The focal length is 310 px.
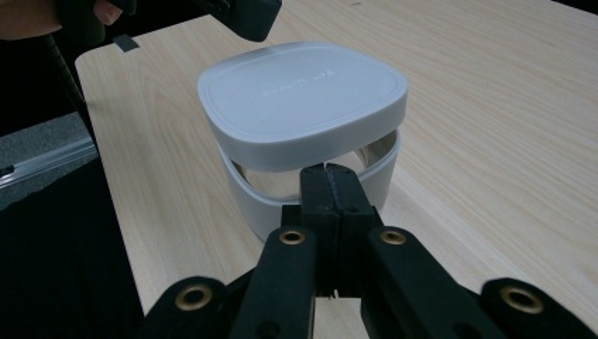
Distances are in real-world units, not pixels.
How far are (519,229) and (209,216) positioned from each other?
0.219 m

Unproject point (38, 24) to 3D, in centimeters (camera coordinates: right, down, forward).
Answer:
(-16.7, -9.3, 19.6)

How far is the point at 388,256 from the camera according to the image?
63 mm

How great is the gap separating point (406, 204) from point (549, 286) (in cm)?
9.5

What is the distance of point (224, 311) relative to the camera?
55 millimetres

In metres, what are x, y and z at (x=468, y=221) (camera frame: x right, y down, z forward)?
(0.120, 0.037, 0.215)

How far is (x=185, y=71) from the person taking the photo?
35.8 centimetres

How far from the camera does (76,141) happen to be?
1.186 metres

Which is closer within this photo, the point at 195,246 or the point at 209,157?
the point at 195,246

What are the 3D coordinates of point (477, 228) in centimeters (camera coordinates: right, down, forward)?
(12.4, 4.1, 21.1)

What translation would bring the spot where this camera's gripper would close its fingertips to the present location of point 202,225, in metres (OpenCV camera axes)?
(-0.079, 0.034, 0.111)

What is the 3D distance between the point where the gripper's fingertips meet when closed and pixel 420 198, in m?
0.143

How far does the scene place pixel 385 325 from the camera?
0.215ft

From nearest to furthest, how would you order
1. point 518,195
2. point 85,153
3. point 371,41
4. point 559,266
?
point 559,266 → point 518,195 → point 371,41 → point 85,153

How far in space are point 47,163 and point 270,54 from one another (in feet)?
4.318

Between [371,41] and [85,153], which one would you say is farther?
[85,153]

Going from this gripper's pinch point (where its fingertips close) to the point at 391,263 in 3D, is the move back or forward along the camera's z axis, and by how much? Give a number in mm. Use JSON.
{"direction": "back", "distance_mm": 51}

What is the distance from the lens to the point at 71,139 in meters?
1.200

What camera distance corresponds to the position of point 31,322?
0.246m

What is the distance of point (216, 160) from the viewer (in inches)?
10.44

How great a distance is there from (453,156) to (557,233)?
0.284 feet

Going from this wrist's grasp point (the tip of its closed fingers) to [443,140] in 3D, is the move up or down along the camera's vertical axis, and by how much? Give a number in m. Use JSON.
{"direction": "up", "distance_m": 0.031}

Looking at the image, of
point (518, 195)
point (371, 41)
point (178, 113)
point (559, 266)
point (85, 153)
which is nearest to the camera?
point (559, 266)

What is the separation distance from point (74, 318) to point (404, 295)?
0.297 m

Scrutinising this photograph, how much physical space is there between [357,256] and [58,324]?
0.943 feet

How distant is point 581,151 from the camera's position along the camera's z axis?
0.821 ft

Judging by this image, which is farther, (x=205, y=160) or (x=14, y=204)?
(x=14, y=204)
